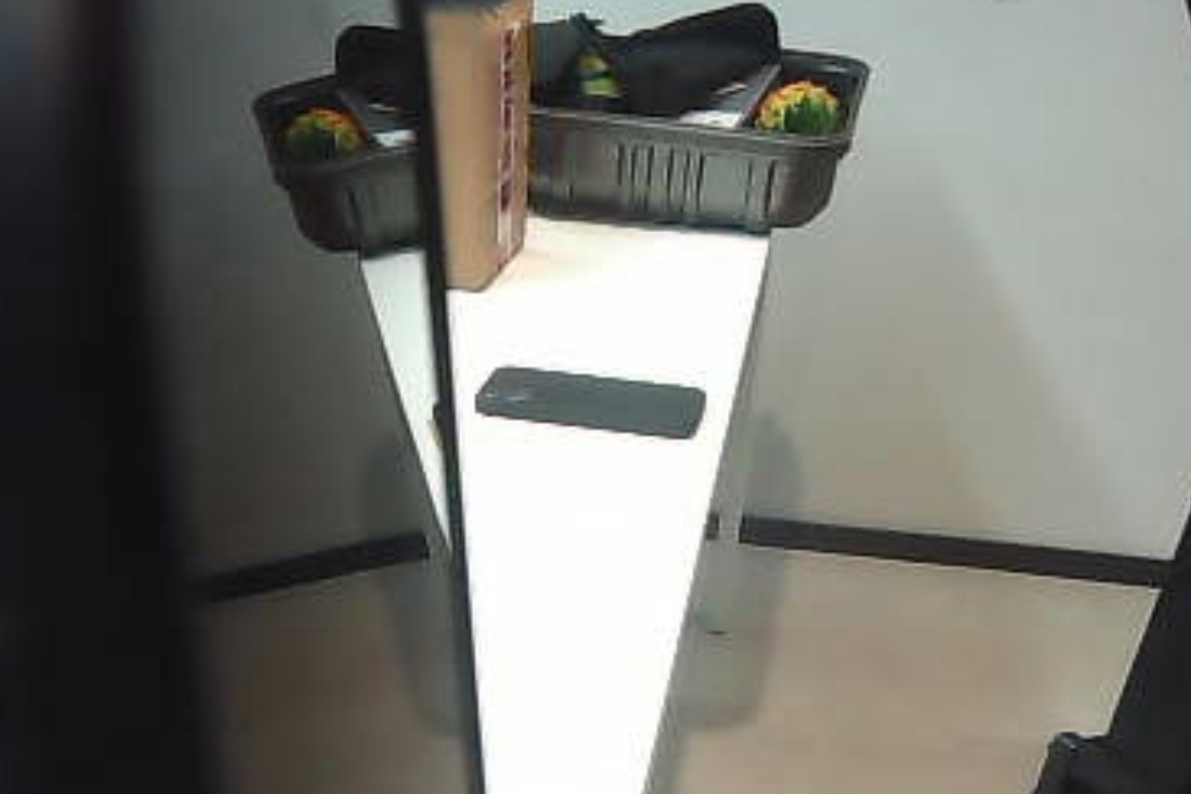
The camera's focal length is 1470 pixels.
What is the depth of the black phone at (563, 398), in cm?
109.9
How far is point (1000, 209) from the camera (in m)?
2.064
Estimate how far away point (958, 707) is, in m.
2.095
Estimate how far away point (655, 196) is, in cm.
150.4
